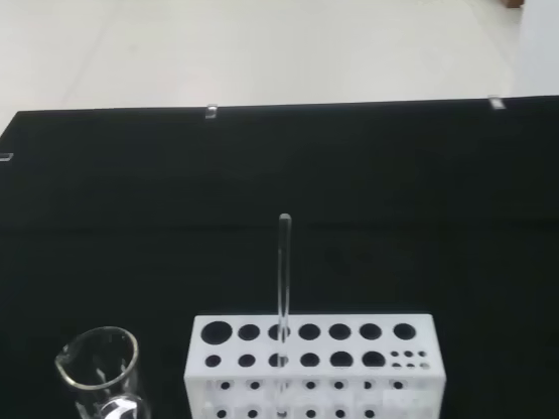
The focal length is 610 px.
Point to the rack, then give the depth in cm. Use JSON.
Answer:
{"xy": [315, 379], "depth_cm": 53.7}

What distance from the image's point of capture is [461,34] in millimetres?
2964

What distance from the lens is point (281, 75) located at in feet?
8.872

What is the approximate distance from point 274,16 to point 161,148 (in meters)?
2.409

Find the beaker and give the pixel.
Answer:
(103, 385)

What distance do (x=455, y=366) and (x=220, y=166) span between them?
0.472 m

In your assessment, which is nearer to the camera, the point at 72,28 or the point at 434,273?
the point at 434,273

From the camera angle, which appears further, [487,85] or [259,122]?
[487,85]

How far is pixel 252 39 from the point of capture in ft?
9.861

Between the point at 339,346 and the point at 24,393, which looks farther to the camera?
the point at 24,393

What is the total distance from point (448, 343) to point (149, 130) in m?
0.618

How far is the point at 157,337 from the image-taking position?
69.1cm

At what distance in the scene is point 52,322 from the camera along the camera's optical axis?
715 millimetres

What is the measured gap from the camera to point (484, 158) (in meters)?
0.944

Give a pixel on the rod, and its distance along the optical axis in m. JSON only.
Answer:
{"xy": [282, 297], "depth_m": 0.514}

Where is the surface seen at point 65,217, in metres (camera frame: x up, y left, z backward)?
(-0.011, 0.297, -0.866)

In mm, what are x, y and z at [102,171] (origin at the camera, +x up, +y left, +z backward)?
(58, 272, -952)

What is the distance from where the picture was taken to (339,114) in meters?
1.065

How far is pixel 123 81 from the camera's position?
270.0 centimetres

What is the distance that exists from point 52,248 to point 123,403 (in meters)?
0.324
